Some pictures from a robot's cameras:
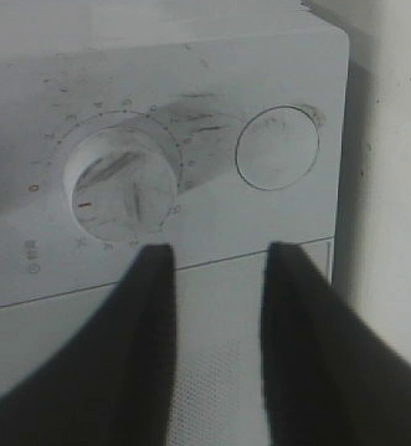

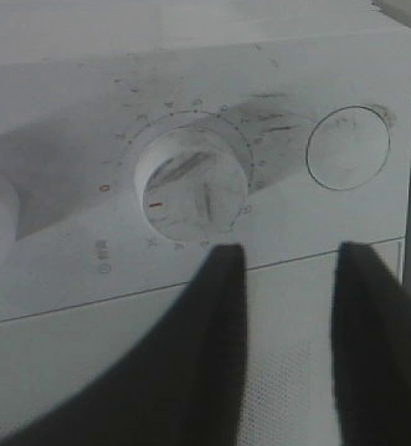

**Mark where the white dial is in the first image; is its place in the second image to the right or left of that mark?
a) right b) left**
a) right

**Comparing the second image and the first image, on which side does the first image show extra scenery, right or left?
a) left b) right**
b) right

